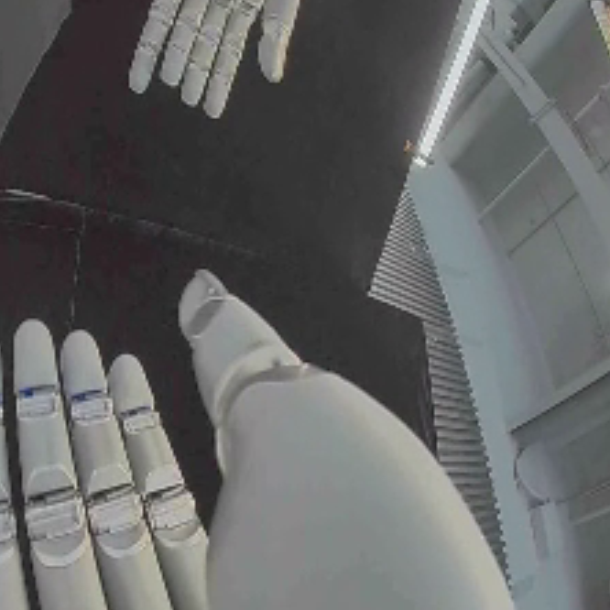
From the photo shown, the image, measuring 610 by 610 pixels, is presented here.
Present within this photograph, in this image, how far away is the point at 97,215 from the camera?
83.5 cm

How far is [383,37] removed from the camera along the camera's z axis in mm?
984

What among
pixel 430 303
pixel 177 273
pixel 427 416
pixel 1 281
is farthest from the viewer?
pixel 430 303

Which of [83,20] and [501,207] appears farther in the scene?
[501,207]

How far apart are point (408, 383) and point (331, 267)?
0.39 metres

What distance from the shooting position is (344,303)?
1.16m

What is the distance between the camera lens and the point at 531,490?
174.3 cm

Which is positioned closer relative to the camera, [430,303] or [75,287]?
[75,287]

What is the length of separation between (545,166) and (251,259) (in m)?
2.54

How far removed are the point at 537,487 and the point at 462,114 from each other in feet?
8.03

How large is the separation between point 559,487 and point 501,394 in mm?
611

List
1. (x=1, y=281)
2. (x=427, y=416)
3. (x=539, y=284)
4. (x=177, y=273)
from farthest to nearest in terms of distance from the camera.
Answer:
1. (x=539, y=284)
2. (x=427, y=416)
3. (x=177, y=273)
4. (x=1, y=281)

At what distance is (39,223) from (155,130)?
1.081ft

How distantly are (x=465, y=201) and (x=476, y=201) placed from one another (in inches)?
7.32

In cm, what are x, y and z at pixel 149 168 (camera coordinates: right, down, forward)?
(-37.3, -28.6, 86.5)

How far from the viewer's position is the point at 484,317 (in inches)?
88.03

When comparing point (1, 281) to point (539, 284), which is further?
point (539, 284)

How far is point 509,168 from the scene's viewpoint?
2.77m

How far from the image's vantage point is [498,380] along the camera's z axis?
202.0cm

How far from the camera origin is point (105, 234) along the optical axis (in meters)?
0.83

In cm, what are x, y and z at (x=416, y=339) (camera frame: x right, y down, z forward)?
(39.8, 8.8, 130.6)

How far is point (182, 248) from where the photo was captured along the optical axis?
3.043 feet

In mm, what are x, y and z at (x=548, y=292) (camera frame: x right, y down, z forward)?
(1781, -153, 2468)
